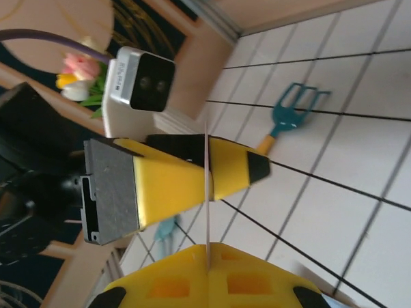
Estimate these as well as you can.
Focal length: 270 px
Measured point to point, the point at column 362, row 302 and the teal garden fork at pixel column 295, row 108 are 296 millimeters apart.
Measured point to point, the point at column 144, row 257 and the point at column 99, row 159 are 552 millimeters apart.
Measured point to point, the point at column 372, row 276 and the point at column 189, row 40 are 689 millimeters apart.
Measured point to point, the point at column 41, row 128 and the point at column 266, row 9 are 605 millimeters apart.
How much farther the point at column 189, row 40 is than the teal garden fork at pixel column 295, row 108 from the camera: 297 millimeters.
